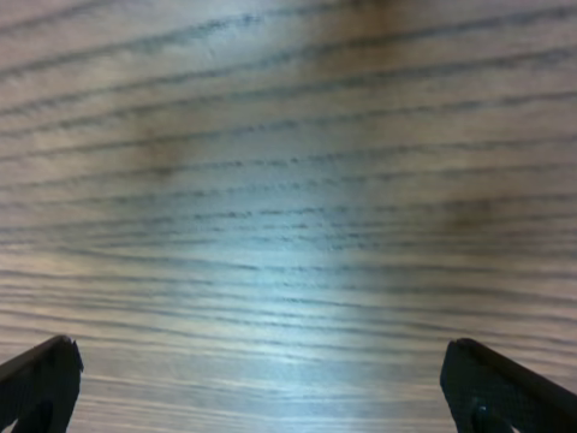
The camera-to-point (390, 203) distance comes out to 112 mm.
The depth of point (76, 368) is 91 mm.
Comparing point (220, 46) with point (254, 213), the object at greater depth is point (254, 213).
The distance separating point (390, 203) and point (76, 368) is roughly 92 mm.
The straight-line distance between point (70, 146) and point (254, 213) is 57 mm.
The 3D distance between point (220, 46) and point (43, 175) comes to 69 mm.
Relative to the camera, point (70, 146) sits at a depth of 109 mm.
